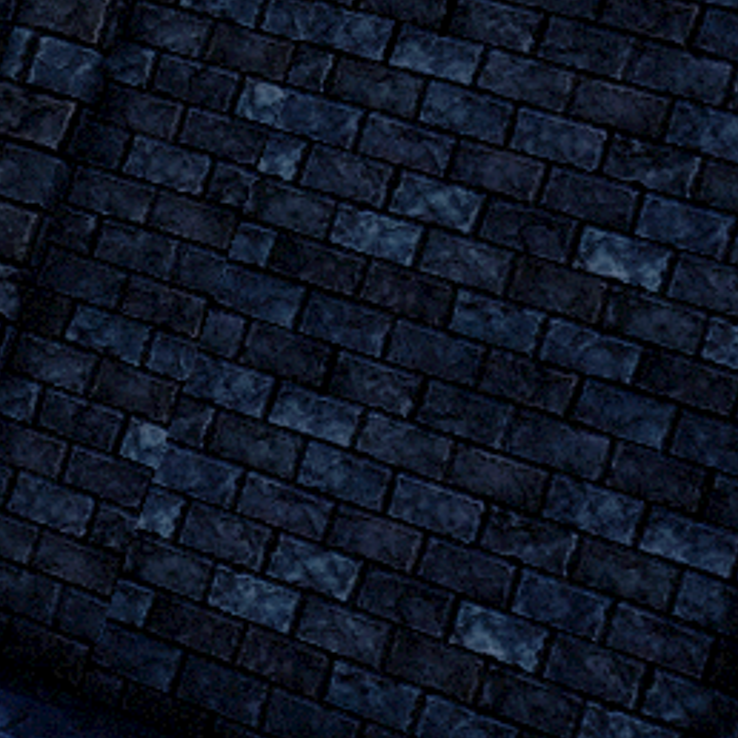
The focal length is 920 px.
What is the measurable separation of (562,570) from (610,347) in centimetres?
89

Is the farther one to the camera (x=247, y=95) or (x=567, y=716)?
(x=247, y=95)

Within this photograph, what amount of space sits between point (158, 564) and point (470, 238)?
6.02 ft

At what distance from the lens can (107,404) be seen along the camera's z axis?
3.78m

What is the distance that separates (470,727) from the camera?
141 inches

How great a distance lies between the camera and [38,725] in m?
3.36

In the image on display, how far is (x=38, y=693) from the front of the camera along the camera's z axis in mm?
3622

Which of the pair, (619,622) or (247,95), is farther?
(247,95)

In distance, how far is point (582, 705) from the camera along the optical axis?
355cm

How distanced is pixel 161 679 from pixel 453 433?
5.06 feet

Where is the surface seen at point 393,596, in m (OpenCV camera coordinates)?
(0.09, 0.90, 3.63)

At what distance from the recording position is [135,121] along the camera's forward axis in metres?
3.85

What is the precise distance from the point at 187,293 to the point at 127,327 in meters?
0.29

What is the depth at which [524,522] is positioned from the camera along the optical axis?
11.8ft

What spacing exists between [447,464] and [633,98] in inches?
64.4

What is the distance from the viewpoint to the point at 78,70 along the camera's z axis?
3.81m

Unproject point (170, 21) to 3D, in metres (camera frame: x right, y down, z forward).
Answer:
(-0.85, -1.48, 3.86)

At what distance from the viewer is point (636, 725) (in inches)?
139

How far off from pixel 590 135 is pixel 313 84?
3.78 feet

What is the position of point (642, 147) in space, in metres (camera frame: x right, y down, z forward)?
(1.08, -0.88, 3.66)
